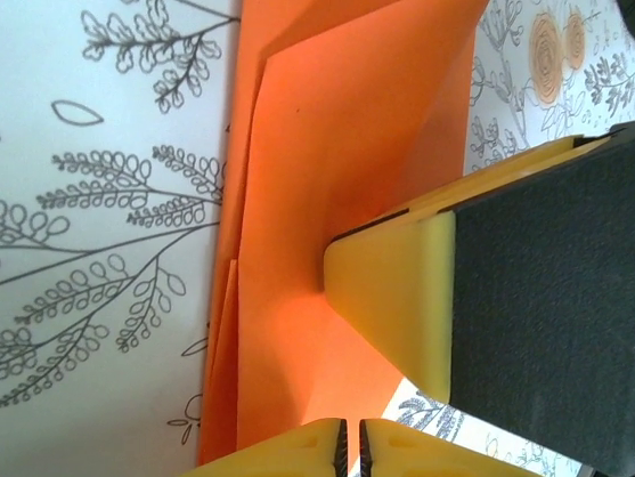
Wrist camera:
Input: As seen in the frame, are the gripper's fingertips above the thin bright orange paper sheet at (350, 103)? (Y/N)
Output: N
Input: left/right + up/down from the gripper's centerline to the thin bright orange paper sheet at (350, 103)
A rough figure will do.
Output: 1 mm left, 62 mm up
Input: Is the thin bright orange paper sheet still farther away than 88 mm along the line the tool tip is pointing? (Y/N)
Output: N
